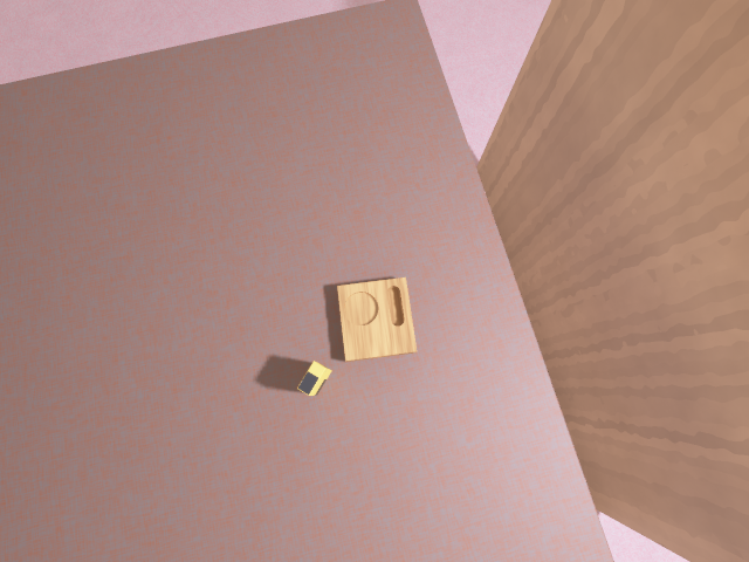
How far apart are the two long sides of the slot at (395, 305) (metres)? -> 0.02 m.
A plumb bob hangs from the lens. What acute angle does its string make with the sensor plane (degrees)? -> 76°.
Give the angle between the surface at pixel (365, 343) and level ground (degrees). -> 0°.
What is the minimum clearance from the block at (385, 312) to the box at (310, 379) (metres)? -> 0.02 m.
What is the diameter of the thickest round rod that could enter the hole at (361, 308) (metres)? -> 0.05 m.
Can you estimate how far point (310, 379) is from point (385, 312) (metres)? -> 0.14 m.
